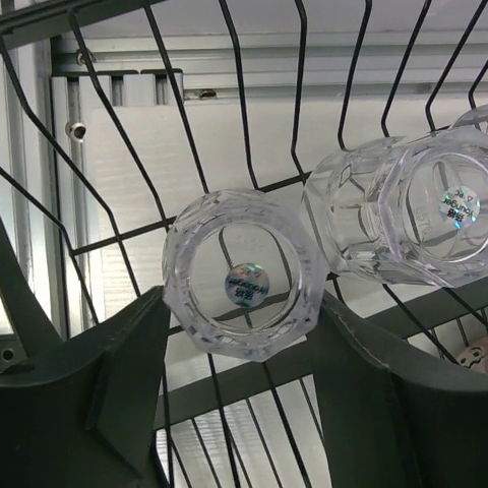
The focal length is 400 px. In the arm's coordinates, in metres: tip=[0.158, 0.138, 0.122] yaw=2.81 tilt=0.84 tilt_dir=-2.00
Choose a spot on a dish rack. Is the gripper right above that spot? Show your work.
Dish rack: pixel (81, 117)
Where the gripper would land: (234, 294)
Offset right in the image ≈ -0.092 m
Offset up in the image ≈ 0.102 m
Image right, in the arm's axes = (cos(yaw), sin(yaw)) = (cos(2.81), sin(2.81)) = (-0.946, 0.326)
Image up, in the arm's axes = (-sin(yaw), cos(yaw)) = (-0.326, -0.946)
Move = offset right · image right + offset up · image up = -0.092 · (-0.946, 0.326) + 0.102 · (-0.326, -0.946) = (0.054, -0.126) m
Goal = tip + move = (0.158, 0.138) + (0.054, -0.126) = (0.212, 0.012) m
Distance to move = √(0.054² + (-0.126)²) = 0.137 m
Lined up (within 0.02 m)? 0.137 ≥ 0.02, so no
